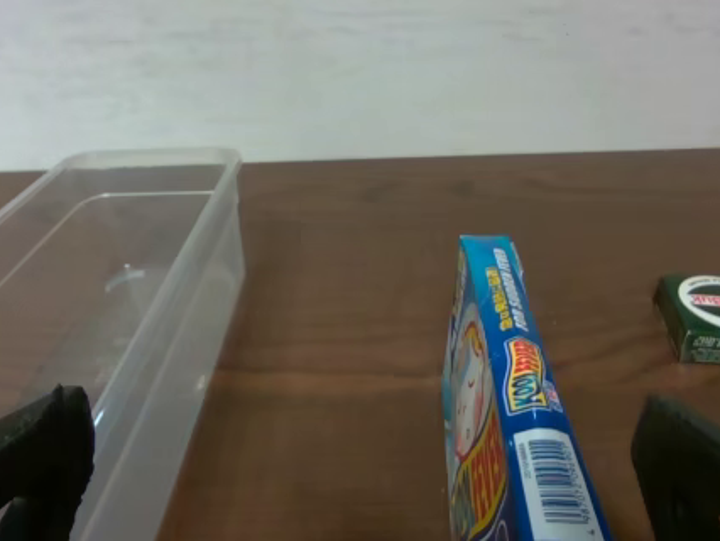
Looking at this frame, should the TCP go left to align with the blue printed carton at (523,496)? No
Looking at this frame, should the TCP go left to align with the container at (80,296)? Yes
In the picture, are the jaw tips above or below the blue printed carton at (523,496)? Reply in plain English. In the picture, the jaw tips are above the blue printed carton at (523,496).
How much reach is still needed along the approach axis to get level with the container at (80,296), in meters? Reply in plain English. The along-axis distance from the fingertips to the container at (80,296) works out to 0.259 m.
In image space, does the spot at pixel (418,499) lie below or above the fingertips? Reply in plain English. In the picture, the spot at pixel (418,499) is below the fingertips.
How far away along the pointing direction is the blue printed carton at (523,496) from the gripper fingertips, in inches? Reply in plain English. For the fingertips to be even with the blue printed carton at (523,496), the arm must advance 1.4 in.
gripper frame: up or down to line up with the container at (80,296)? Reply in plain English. To aim directly at the container at (80,296), the end effector must shift, in its own frame, down.
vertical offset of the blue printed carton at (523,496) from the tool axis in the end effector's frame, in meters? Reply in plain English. The gripper's vertical error to the blue printed carton at (523,496), expressed in its own frame, is 0.057 m down.
